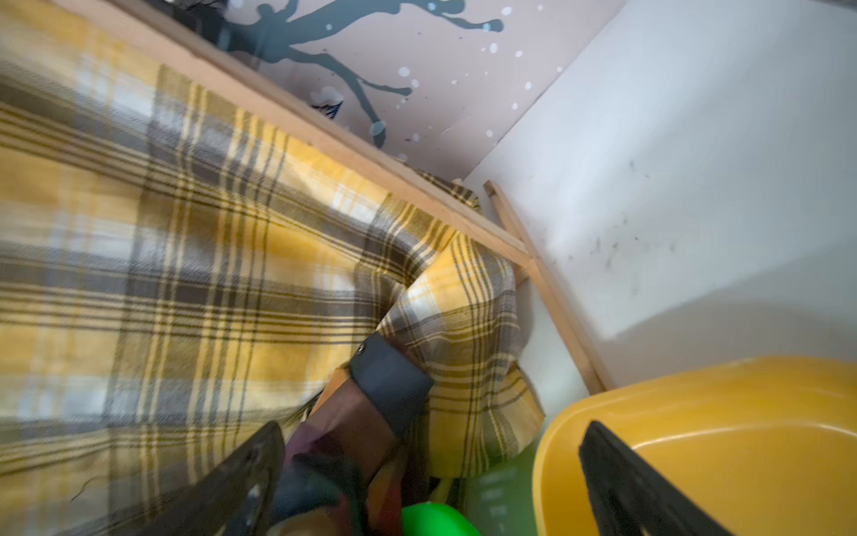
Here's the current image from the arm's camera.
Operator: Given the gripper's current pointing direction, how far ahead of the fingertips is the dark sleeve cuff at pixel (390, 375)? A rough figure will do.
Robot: around 0.14m
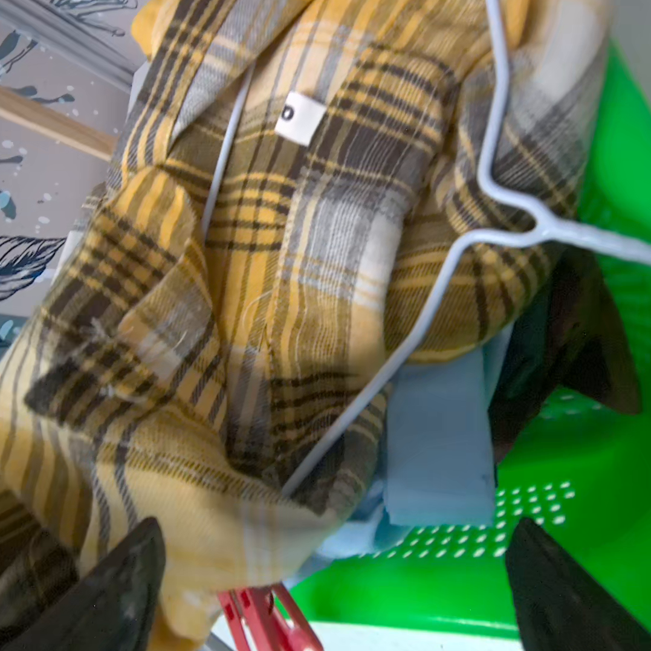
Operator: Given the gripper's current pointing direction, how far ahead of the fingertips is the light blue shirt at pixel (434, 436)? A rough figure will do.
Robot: around 0.05m
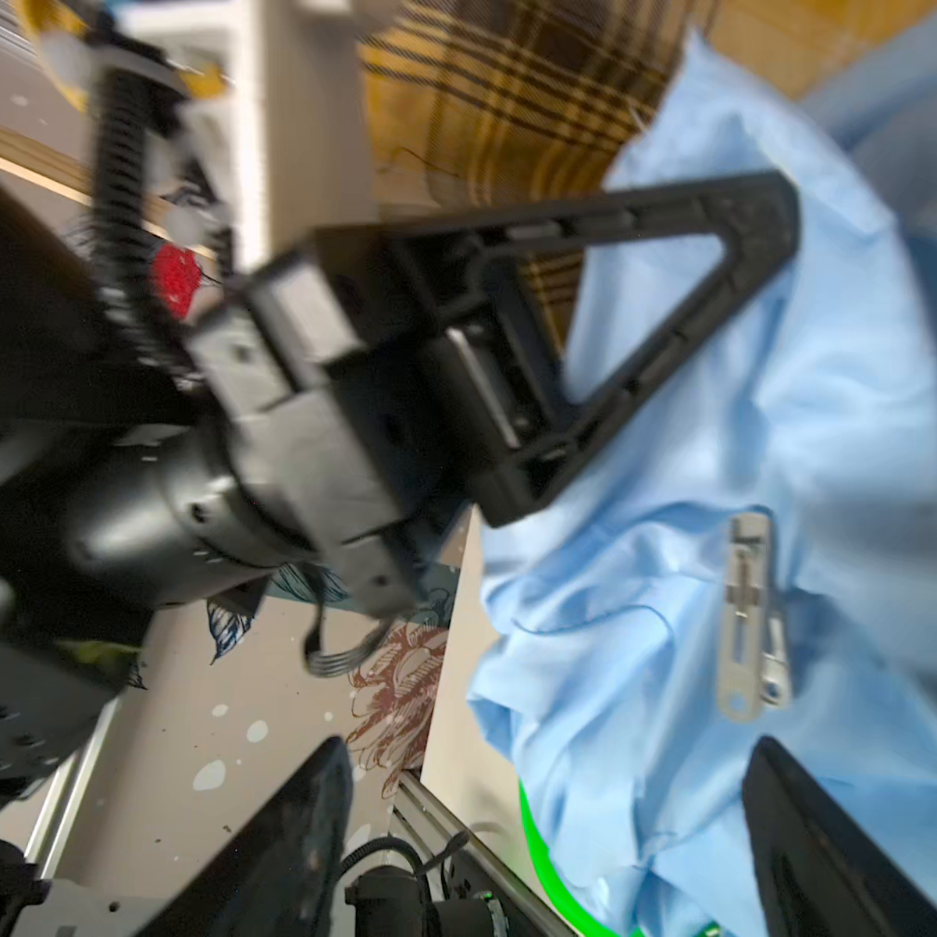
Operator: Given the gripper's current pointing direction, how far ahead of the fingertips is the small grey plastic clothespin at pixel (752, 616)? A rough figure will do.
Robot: around 0.04m
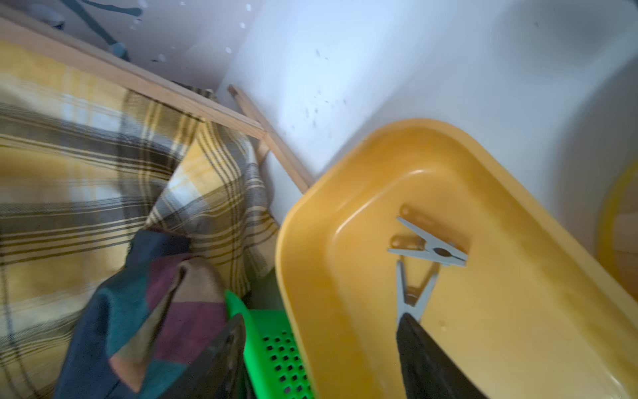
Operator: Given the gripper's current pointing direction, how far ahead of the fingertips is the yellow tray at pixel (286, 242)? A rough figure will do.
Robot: around 0.09m
